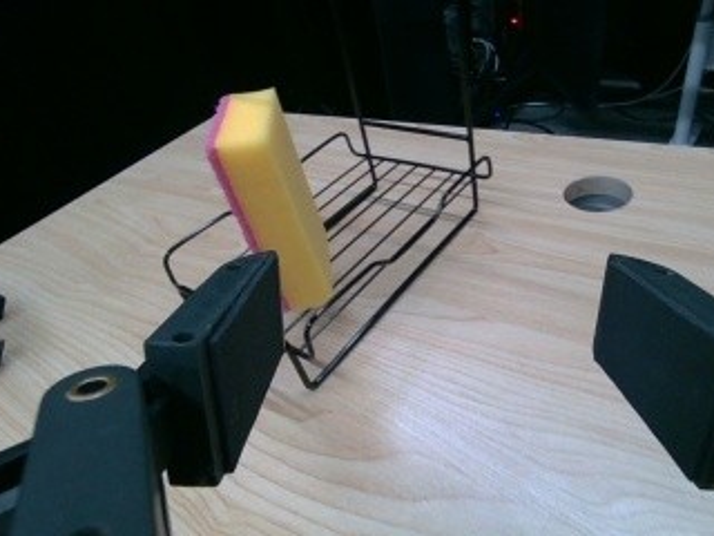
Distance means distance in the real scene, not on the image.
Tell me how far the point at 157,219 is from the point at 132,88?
0.61 metres

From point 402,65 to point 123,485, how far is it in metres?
1.55

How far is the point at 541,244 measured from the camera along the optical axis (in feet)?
1.09

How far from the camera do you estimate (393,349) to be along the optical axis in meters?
0.29

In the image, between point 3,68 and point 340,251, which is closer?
point 340,251

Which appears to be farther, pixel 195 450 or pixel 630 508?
pixel 630 508

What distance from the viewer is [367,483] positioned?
0.24 meters

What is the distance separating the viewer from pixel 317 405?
0.28 m

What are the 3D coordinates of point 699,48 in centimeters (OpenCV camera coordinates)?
(94.6, -60.9, 125.0)

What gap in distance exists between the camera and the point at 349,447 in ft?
0.83

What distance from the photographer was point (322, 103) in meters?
1.50

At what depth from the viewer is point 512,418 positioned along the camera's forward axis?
0.783 ft

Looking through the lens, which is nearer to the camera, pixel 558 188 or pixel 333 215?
pixel 558 188

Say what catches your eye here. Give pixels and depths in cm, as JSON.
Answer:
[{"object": "sponge", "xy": [268, 195], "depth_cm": 23.8}, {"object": "rack", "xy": [398, 206], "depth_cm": 41.3}]

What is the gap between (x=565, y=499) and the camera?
20.3 cm

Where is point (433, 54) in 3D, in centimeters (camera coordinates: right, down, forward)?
(23.6, -64.9, 145.8)

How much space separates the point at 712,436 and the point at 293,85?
1516 millimetres

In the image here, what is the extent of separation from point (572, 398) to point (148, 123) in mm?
1021
